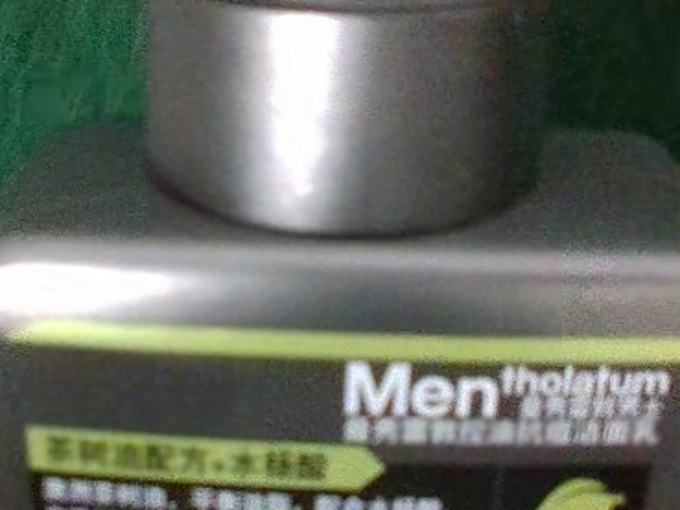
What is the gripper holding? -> No gripper is visible in the photo
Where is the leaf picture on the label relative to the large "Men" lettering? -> Below it and to the right
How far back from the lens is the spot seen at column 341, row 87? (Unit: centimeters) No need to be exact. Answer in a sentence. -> The distance from the camera to the spot seen at column 341, row 87 comes out to 8 centimetres.
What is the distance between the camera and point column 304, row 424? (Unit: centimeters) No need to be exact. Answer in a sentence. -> Looking through the camera, point column 304, row 424 is about 8 centimetres away.
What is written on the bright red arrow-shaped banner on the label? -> The arrow-shaped banner is yellow-green, not red, and it has Chinese characters on it.
